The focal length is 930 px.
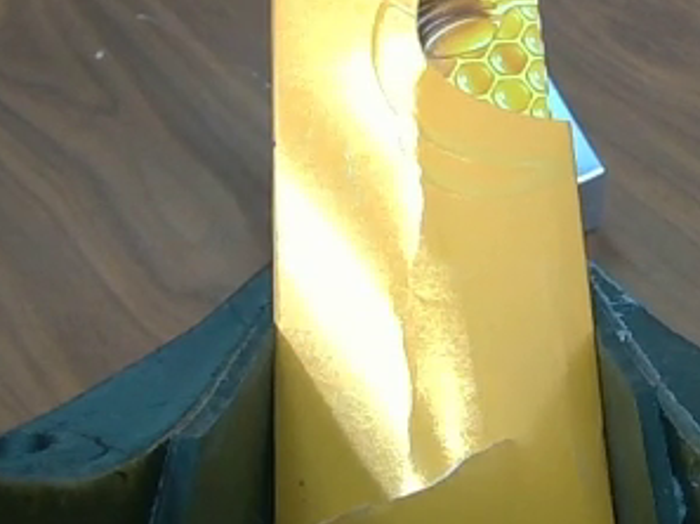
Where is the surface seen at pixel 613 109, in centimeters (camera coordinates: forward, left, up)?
(36.6, -10.8, 6.2)

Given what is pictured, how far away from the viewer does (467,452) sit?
10.4 centimetres

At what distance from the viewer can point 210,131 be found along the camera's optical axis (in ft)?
1.32

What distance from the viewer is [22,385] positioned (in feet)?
1.23

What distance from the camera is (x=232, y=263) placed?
37.5cm

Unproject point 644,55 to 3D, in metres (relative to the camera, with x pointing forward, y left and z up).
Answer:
(0.373, -0.123, 0.086)

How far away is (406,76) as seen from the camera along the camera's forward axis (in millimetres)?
122

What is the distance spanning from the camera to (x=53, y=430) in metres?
0.08

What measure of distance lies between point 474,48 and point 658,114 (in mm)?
263

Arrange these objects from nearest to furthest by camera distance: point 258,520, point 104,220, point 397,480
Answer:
1. point 258,520
2. point 397,480
3. point 104,220

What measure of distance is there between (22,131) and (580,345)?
366 millimetres

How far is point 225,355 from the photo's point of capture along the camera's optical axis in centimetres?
10.3

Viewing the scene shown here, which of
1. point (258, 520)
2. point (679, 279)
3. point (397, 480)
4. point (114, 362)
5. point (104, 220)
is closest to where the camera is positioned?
point (258, 520)

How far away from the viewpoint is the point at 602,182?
31.7 cm

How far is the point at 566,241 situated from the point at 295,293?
0.110ft

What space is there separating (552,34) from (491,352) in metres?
0.31

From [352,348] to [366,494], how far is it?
17 mm

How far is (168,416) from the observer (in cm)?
8.6

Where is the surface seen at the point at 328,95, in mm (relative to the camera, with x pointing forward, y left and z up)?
(122, 3, 22)

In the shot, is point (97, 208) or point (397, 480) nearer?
point (397, 480)

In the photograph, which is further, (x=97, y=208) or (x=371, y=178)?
(x=97, y=208)

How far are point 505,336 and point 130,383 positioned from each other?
42 mm

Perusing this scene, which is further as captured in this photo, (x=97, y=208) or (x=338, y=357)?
(x=97, y=208)
